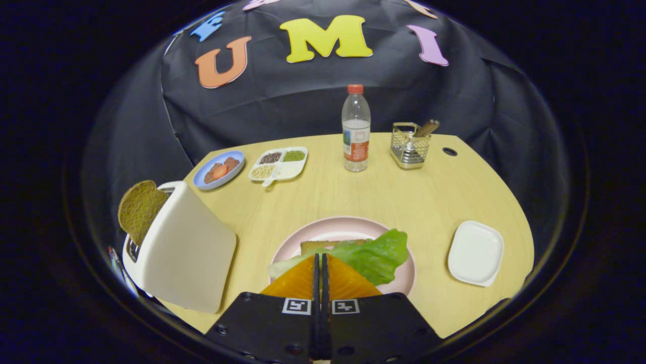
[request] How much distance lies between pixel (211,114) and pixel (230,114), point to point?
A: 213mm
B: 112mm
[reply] B: 112mm
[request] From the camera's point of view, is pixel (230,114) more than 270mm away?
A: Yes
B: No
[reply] A: Yes
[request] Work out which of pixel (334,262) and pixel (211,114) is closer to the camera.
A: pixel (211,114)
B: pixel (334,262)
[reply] B: pixel (334,262)
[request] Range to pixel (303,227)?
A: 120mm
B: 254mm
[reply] B: 254mm
